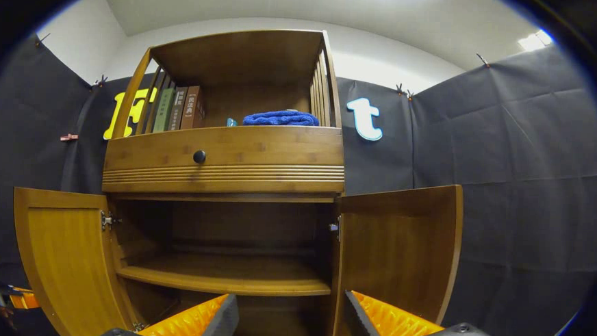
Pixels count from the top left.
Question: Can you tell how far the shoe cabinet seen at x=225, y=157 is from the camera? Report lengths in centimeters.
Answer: 41.7

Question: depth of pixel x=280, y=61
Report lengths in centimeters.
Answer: 75.4

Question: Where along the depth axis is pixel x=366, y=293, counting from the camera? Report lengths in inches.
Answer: 10.7

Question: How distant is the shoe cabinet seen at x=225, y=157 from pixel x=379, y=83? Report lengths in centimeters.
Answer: 134.5

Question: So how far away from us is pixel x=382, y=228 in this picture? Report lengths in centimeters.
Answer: 26.8

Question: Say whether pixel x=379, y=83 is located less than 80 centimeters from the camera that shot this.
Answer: No.

